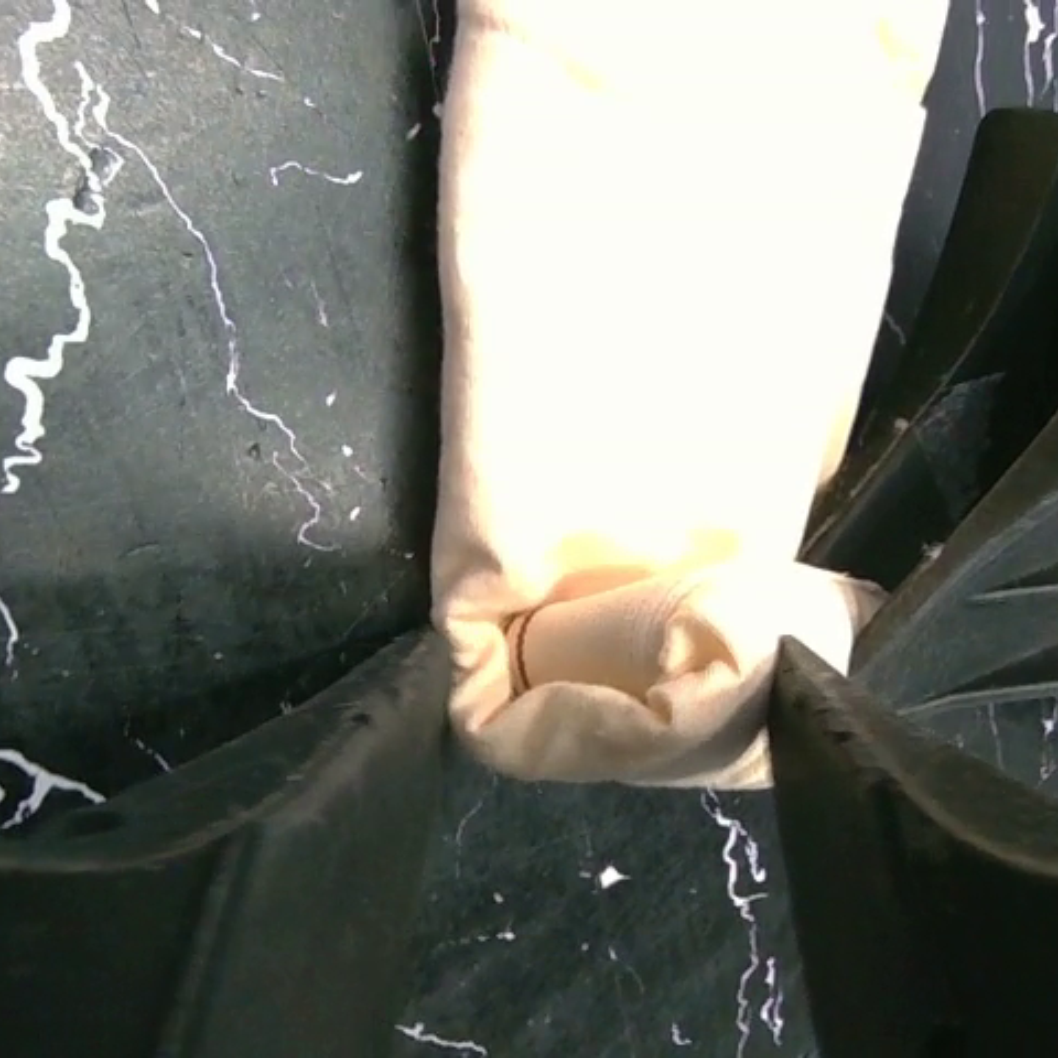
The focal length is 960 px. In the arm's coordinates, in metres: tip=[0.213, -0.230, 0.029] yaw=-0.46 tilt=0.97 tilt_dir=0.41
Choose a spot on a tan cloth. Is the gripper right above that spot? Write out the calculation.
Tan cloth: pixel (682, 133)
Going straight down, the gripper lands at: (599, 651)
Error right in the picture ≈ 0.019 m
Error up in the picture ≈ 0.079 m
Picture right, in the arm's axes = (cos(yaw), sin(yaw)) = (cos(-0.46), sin(-0.46)) = (0.896, -0.444)
Picture up, in the arm's axes = (-sin(yaw), cos(yaw)) = (0.444, 0.896)
Move = error right * picture right + error up * picture up = 0.019 * (0.896, -0.444) + 0.079 * (0.444, 0.896) = (0.052, 0.062) m
Goal = tip + move = (0.213, -0.230) + (0.052, 0.062) = (0.265, -0.168) m
Length of the move = sqrt(0.052^2 + 0.062^2) = 0.081 m
Lined up (within 0.02 m)? 0.081 >= 0.02, so no
